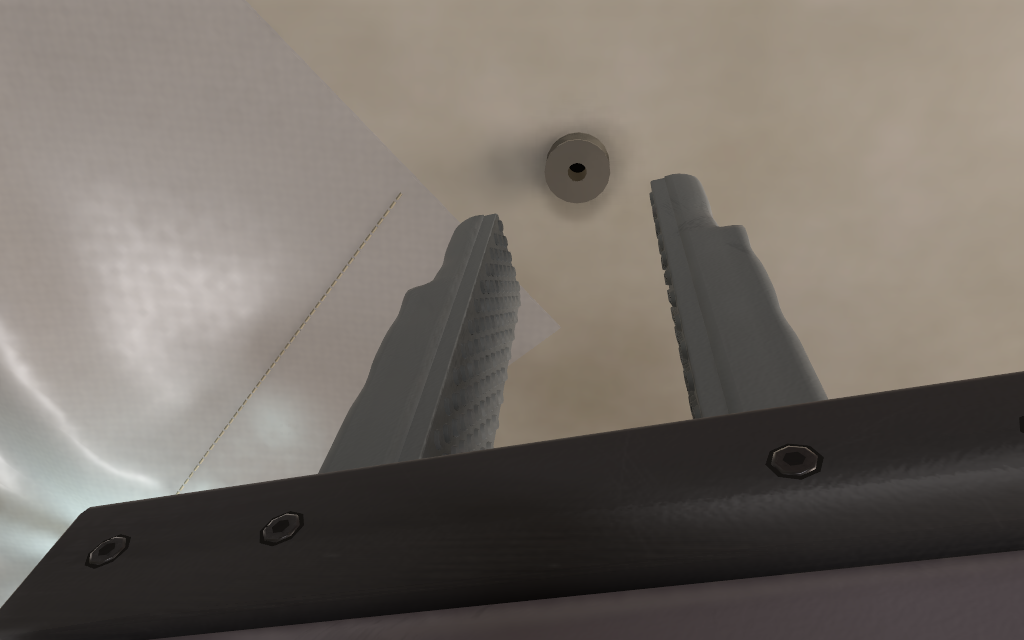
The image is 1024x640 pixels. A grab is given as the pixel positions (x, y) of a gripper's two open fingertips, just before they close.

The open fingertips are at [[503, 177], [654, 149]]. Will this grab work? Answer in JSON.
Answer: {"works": true}

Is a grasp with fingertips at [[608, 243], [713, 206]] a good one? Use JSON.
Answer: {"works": false, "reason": "misses"}

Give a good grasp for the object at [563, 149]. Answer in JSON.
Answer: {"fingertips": [[513, 163], [643, 167]]}

